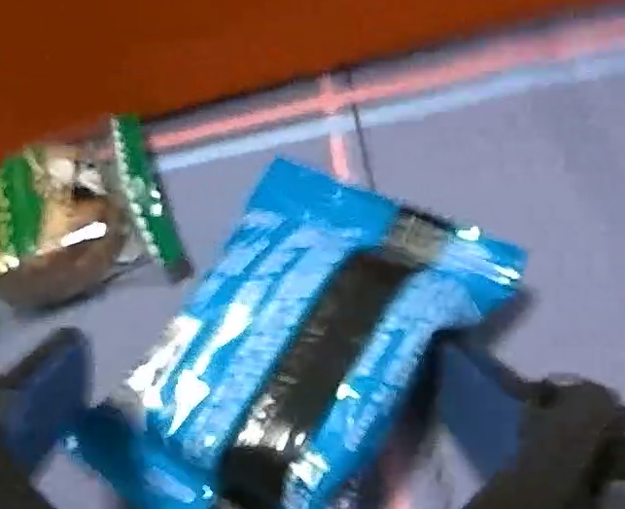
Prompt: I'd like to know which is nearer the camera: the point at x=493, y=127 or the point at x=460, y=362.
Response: point at x=460, y=362

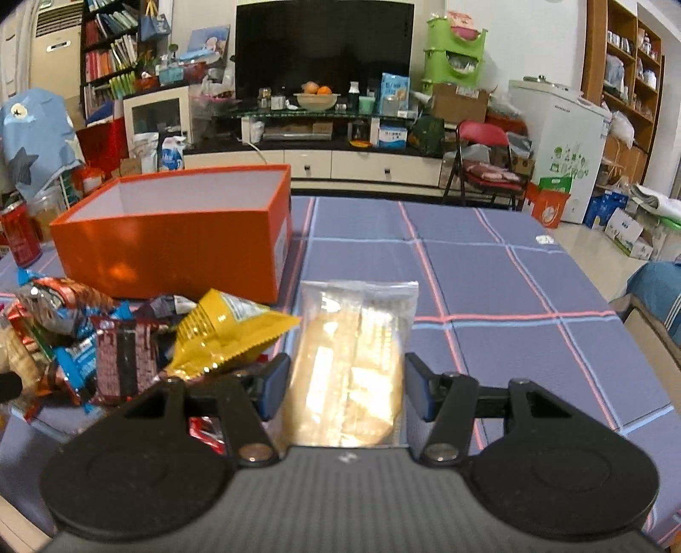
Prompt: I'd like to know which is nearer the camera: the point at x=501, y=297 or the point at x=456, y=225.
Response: point at x=501, y=297

